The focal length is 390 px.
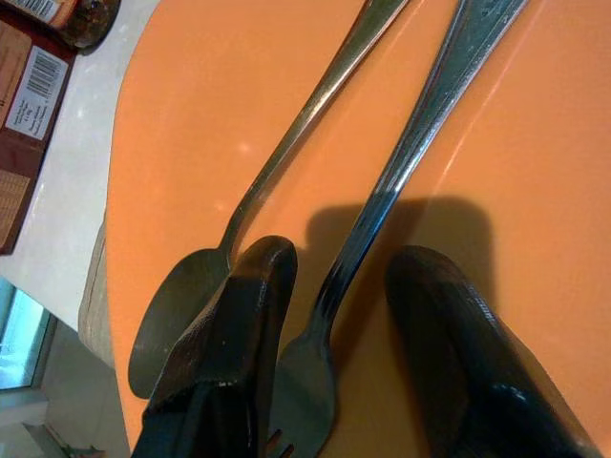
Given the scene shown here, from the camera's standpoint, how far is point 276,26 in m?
0.14

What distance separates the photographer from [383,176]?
0.11 metres

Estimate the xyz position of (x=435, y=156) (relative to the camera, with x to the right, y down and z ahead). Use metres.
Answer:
(0.033, -0.019, 0.101)

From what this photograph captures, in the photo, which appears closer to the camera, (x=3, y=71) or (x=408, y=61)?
(x=408, y=61)

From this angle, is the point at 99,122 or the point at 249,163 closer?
the point at 249,163

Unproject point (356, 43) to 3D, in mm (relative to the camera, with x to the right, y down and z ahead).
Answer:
(15, -57, 117)

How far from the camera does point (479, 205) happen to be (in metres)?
0.09

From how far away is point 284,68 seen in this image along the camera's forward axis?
138 mm

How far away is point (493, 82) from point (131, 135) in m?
0.16

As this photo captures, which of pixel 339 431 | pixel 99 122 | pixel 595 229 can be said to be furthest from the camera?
pixel 99 122

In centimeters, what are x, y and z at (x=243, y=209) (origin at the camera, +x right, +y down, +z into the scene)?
(-2.2, -0.7, 13.4)

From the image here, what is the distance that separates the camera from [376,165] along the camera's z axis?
108mm

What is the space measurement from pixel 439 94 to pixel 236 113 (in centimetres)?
7.8

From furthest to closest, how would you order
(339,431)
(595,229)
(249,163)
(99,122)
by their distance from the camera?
(99,122) → (249,163) → (339,431) → (595,229)

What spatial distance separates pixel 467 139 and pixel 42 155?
0.32 metres

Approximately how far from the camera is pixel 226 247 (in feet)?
0.44

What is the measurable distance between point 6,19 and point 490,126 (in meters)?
0.33

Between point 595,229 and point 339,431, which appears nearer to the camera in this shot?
point 595,229

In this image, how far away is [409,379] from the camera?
0.09 meters

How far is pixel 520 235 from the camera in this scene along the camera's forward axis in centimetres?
8.6

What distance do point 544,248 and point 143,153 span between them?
0.16 metres

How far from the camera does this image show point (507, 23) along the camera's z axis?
0.304ft

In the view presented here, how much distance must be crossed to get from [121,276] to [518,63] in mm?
162
